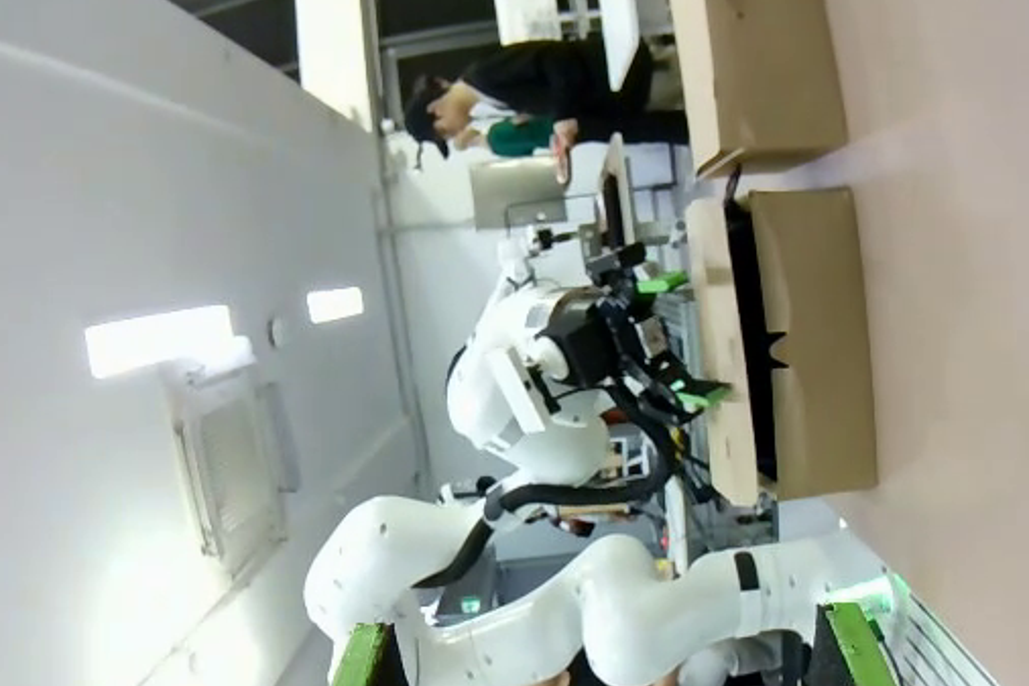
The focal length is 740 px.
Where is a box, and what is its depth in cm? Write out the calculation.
Location: (808, 233)
Opposite edges: (769, 194), (798, 498)
Size in pixels = sqrt((798 - 769)**2 + (498 - 194)**2) = 305 px
Actual size ~ 23.7 cm
Depth = focal length * actual size / size in pixels = 740 * 23.7 / 305 = 57.5 cm
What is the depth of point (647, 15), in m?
1.47
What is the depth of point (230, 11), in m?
4.60
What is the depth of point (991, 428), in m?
0.38
